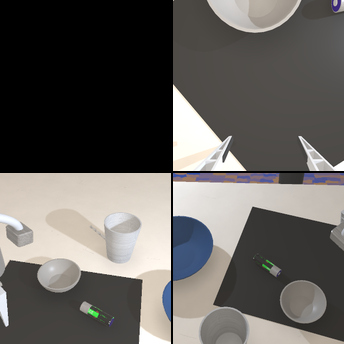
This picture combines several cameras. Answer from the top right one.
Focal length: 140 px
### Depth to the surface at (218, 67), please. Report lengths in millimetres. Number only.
173

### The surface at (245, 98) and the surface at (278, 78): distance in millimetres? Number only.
51

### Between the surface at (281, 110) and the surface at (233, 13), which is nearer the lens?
surface at (233, 13)

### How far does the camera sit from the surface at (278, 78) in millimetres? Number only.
172

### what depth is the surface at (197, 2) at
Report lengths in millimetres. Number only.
162

